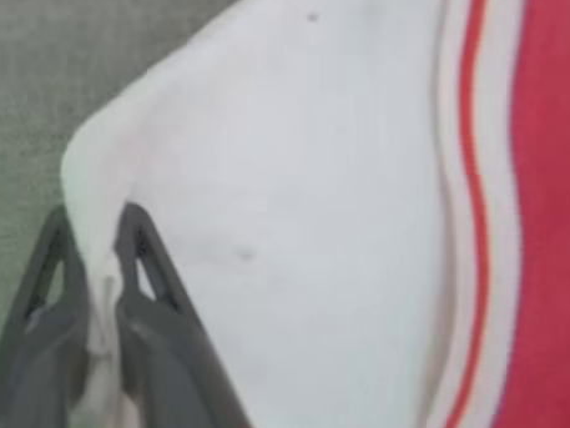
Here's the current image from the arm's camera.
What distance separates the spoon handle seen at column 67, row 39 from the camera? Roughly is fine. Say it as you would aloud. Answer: spoon handle not visible
What's the distance to pixel column 497, row 325 from the camera position? Roughly is fine. Say it as you would aloud. Answer: seventeen centimetres
What distance is the cloth seen at column 283, row 231 from the camera at? Roughly is fine. Say it as you would aloud. Answer: fourteen centimetres
